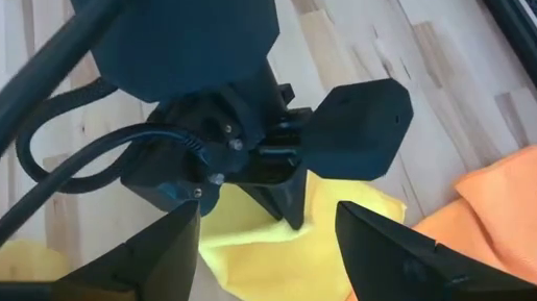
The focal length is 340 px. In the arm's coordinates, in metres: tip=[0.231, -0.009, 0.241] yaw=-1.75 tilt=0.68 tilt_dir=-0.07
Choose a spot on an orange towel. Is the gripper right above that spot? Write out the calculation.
Orange towel: at (502, 225)
Going straight down, the gripper lands at: (268, 250)
Error right in the image ~ 0.218 m
Error up in the image ~ 0.021 m
Image right, in the arm's axes = (cos(yaw), sin(yaw)) = (cos(-1.75), sin(-1.75)) = (-0.178, -0.984)
Image up, in the arm's axes = (-sin(yaw), cos(yaw)) = (0.984, -0.178)
Move = error right * image right + error up * image up = 0.218 * (-0.178, -0.984) + 0.021 * (0.984, -0.178) = (-0.018, -0.218) m
Target = tip + move = (0.231, -0.009) + (-0.018, -0.218) = (0.213, -0.227) m
Length of the move = sqrt((-0.018)**2 + (-0.218)**2) = 0.219 m
Lined up (within 0.02 m)? 0.219 >= 0.02, so no
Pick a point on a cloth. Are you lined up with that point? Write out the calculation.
Cloth: at (274, 264)
Going straight down, the gripper lands at: (268, 250)
Error right in the image ~ 0.005 m
Error up in the image ~ -0.013 m
Image right, in the arm's axes = (cos(yaw), sin(yaw)) = (cos(-1.75), sin(-1.75)) = (-0.178, -0.984)
Image up, in the arm's axes = (-sin(yaw), cos(yaw)) = (0.984, -0.178)
Move = error right * image right + error up * image up = 0.005 * (-0.178, -0.984) + (-0.013) * (0.984, -0.178) = (-0.014, -0.003) m
Target = tip + move = (0.231, -0.009) + (-0.014, -0.003) = (0.217, -0.012) m
Length of the move = sqrt((-0.014)**2 + (-0.003)**2) = 0.014 m
Lined up (within 0.02 m)? 0.014 < 0.02, so yes
